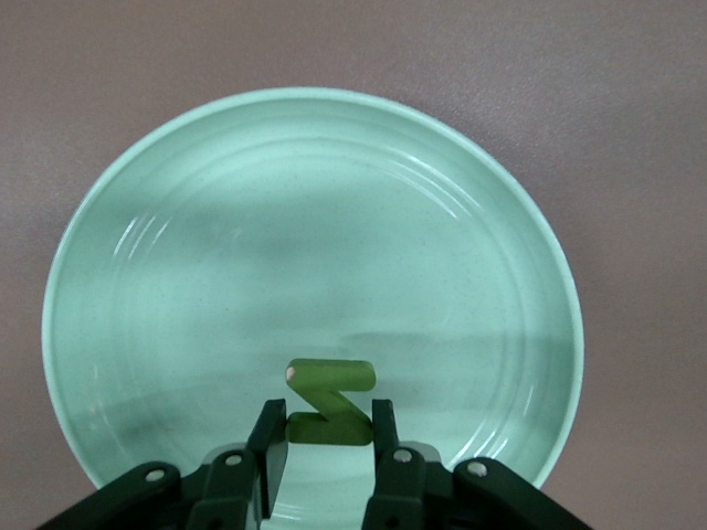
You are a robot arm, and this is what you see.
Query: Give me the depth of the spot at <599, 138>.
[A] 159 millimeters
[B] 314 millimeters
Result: A
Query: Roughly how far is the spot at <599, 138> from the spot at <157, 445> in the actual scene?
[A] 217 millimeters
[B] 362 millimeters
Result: A
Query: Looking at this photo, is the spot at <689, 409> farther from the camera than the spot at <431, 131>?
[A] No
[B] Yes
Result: B
